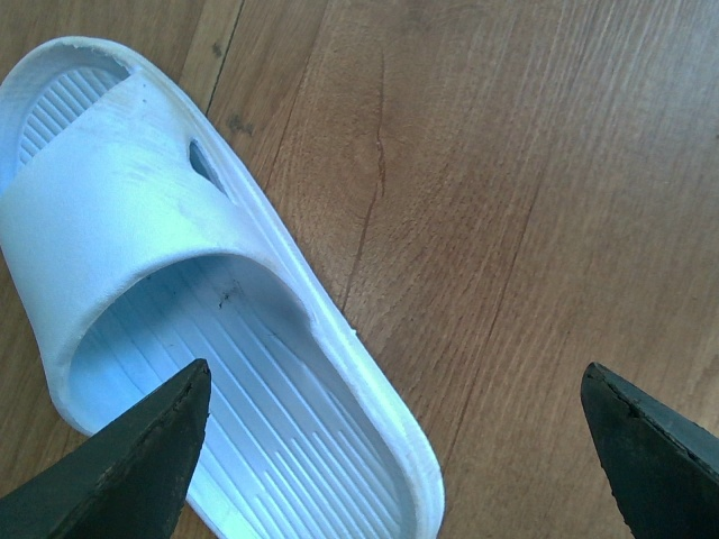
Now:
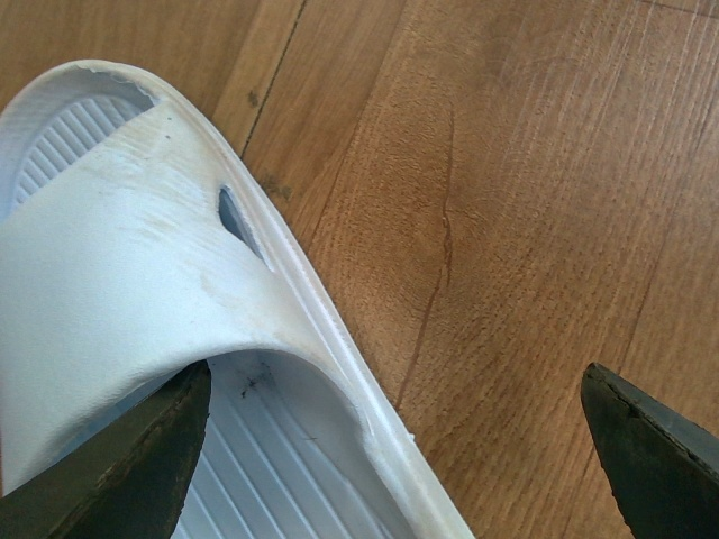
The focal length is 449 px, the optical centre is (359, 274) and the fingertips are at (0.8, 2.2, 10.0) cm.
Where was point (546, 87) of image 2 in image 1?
[458, 30]
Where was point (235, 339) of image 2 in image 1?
[205, 246]
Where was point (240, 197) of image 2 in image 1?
[206, 146]
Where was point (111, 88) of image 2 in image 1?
[92, 60]
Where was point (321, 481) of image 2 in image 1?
[284, 361]
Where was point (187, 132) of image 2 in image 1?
[160, 96]
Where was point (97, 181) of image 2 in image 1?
[91, 138]
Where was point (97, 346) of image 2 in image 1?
[105, 255]
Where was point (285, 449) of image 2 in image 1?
[255, 343]
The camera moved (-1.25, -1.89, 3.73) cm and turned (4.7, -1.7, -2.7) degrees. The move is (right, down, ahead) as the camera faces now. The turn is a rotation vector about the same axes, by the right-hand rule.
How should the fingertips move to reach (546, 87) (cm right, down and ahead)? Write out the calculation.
In image 1: (458, 30)
Lens distortion: small
With the camera's turn undone = (458, 30) rotated by (-4.7, 1.7, 2.7) degrees = (478, 79)
Disparity in x = 478 - 546 = -68 px
Pixels from centre = 478 - 359 = 119 px
Depth = (focal length × move right - pixels from centre × move ahead) / disparity = (449 × (-1.25) - 119 × 3.73) / (-68) = (-561.25 - 443.87) / (-68) = -1005.12 / (-68) = 14.8 cm
Right of the camera = (x - centre x) × depth / focal length = (546 - 359) × 14.8 / 449 = 6.2 cm
Down from the camera = (y - centre y) × depth / focal length = (87 - 274) × 14.8 / 449 = -6.2 cm
From the fingertips = (right, down, depth) - fingertips = (6.2, -6.2, 14.8) - (0.8, 2.2, 10.0) = (5.4, -8.4, 4.8) cm
Would closing now pinch that exact spot? no
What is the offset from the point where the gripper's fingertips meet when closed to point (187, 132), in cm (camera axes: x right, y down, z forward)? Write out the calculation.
In image 1: (160, 96)
Lens distortion: small
With the camera's turn undone = (160, 96) rotated by (-4.7, 1.7, 2.7) degrees = (189, 131)
Disparity in x = 189 - 187 = 2 px, too small to triangulate
Depth by eye ≈ 12.8 cm
Right of the camera = (x - centre x) × depth / focal length = (187 - 359) × 12.8 / 449 = -4.9 cm
Down from the camera = (y - centre y) × depth / focal length = (132 - 274) × 12.8 / 449 = -4.0 cm
From the fingertips = (right, down, depth) - fingertips = (-4.9, -4.0, 12.8) - (0.8, 2.2, 10.0) = (-5.7, -6.2, 2.8) cm
Would closing now pinch that exact spot? no
